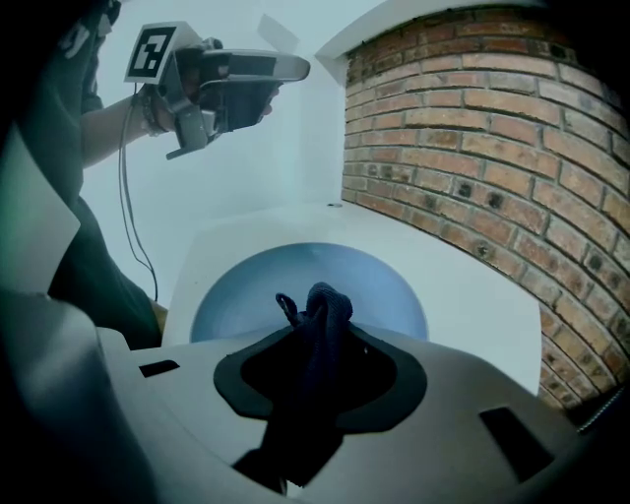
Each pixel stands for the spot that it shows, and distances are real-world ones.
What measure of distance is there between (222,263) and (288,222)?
224 mm

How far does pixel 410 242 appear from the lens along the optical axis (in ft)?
1.100

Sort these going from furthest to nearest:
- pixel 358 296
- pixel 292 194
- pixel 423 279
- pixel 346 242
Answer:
1. pixel 292 194
2. pixel 346 242
3. pixel 423 279
4. pixel 358 296

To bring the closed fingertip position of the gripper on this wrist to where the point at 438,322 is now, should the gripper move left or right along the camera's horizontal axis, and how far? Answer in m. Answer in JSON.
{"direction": "right", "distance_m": 0.163}

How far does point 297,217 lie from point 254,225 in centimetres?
14.1

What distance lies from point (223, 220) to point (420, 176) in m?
0.649

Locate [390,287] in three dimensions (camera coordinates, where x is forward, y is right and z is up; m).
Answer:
(0.193, 0.098, -0.054)

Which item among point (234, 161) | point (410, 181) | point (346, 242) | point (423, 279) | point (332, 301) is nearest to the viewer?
point (332, 301)

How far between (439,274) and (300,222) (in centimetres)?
36.6

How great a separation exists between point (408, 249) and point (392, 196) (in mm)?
245

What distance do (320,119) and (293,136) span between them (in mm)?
143

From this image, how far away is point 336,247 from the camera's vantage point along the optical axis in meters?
0.240

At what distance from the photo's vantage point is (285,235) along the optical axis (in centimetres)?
36.0

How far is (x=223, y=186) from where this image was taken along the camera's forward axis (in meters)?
0.472

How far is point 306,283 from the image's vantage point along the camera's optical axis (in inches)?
8.34

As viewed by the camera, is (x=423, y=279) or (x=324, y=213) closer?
(x=423, y=279)

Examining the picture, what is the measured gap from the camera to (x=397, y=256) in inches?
11.22

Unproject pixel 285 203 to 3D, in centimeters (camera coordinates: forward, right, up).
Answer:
(60.5, -14.3, 19.5)

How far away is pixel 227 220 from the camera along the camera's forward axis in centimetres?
47.2

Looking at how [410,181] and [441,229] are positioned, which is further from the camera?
[410,181]

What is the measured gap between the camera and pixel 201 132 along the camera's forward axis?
0.110 metres

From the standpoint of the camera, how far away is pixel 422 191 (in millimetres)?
368

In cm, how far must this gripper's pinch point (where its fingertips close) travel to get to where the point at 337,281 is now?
11.5

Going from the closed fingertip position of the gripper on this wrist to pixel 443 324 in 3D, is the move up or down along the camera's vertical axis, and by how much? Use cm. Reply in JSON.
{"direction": "down", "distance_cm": 4.6}

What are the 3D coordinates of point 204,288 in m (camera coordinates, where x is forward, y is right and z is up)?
(0.199, -0.184, -0.063)

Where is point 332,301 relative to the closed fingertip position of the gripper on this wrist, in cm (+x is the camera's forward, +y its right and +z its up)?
(0.0, 1.6, 1.4)

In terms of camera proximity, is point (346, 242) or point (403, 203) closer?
point (346, 242)
